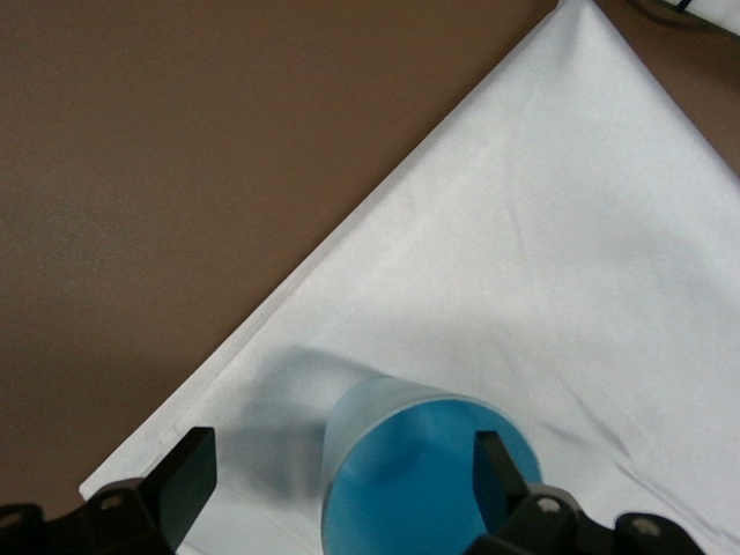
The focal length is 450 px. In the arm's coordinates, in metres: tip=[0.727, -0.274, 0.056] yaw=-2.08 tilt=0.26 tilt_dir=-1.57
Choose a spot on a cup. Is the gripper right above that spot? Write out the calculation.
Cup: at (397, 465)
Going straight down, the gripper lands at: (342, 445)
Offset right in the image ~ 0.033 m
Offset up in the image ~ -0.026 m
Image right, in the arm's axes = (cos(yaw), sin(yaw)) = (cos(-2.08), sin(-2.08)) = (-0.487, -0.873)
Image up, in the arm's axes = (-sin(yaw), cos(yaw)) = (0.873, -0.487)
Move = offset right * image right + offset up * image up = 0.033 * (-0.487, -0.873) + (-0.026) * (0.873, -0.487) = (-0.039, -0.016) m
New position = tip + move = (0.727, -0.274) + (-0.039, -0.016) = (0.688, -0.290) m
Length of the move = sqrt((-0.039)**2 + (-0.016)**2) = 0.042 m
Lined up (within 0.02 m)? 0.042 >= 0.02, so no
